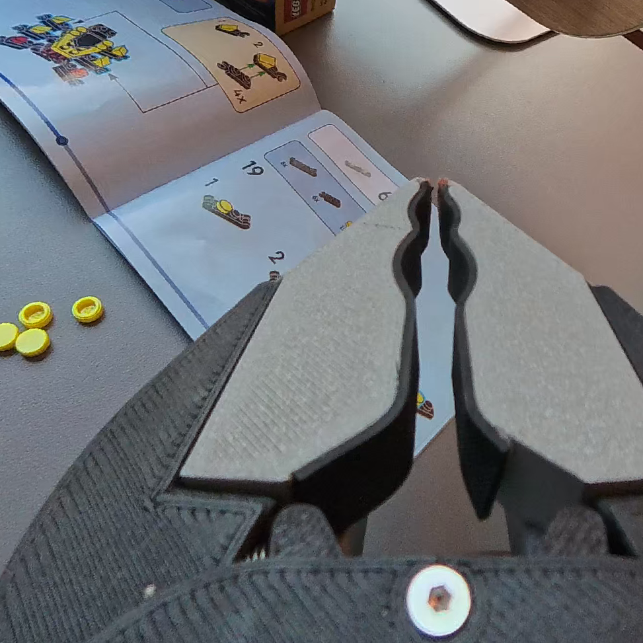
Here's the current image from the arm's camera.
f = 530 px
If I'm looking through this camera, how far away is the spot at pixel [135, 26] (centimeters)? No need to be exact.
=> 23 centimeters.
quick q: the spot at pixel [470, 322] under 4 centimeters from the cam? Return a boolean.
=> False
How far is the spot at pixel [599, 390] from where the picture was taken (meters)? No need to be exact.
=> 0.07 meters.
